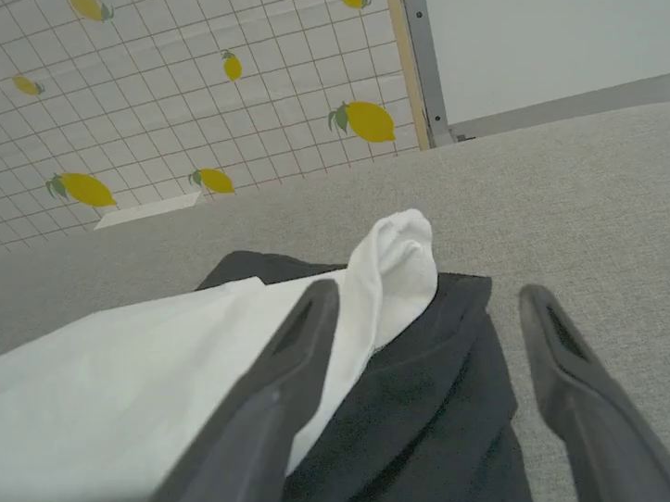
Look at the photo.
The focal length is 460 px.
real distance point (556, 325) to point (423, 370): 12.0 centimeters
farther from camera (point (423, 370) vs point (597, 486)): point (423, 370)
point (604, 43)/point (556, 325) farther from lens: point (604, 43)
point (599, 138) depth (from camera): 34.0 centimeters
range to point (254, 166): 97.1 centimeters
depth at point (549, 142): 35.6 centimeters
